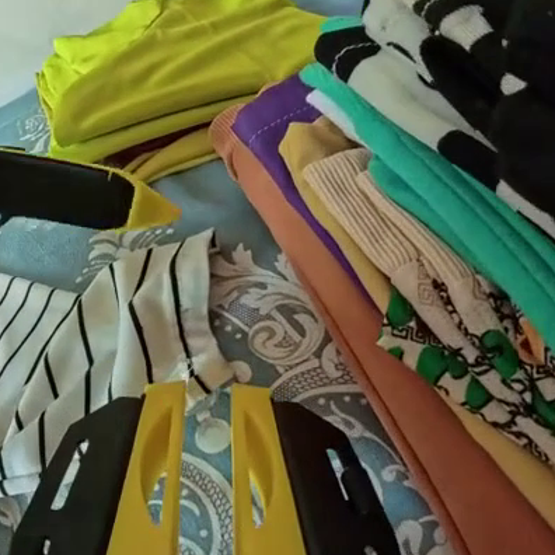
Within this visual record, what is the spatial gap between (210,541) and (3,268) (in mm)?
356

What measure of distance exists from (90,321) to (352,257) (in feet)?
0.680

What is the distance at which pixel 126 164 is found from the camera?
0.387m

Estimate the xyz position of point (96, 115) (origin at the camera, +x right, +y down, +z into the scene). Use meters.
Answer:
(-0.166, -0.168, 0.353)

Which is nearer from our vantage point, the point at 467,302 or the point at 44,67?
the point at 467,302

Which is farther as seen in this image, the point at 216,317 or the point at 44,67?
the point at 44,67

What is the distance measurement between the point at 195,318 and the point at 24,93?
80.5 cm

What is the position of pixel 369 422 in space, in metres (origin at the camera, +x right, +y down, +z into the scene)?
(0.057, 0.082, 0.220)

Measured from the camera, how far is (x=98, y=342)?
0.276m

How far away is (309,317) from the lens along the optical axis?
27.0 centimetres

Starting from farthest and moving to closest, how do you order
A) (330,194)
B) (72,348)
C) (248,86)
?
(248,86), (72,348), (330,194)

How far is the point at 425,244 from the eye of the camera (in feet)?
0.630

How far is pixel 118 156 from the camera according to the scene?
0.381 m

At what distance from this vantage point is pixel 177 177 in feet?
1.304

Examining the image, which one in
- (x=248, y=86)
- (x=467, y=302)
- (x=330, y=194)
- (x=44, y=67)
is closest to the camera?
(x=467, y=302)

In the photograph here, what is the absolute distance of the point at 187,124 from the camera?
0.378 metres

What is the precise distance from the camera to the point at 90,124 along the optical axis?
1.144 feet

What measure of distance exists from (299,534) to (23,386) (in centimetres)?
28.4

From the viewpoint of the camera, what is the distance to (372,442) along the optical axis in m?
0.212

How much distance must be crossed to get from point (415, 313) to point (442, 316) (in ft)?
0.046

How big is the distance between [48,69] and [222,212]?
19.61 inches

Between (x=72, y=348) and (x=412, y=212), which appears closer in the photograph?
(x=412, y=212)

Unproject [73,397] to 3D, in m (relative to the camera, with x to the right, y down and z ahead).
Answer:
(-0.147, 0.081, 0.247)
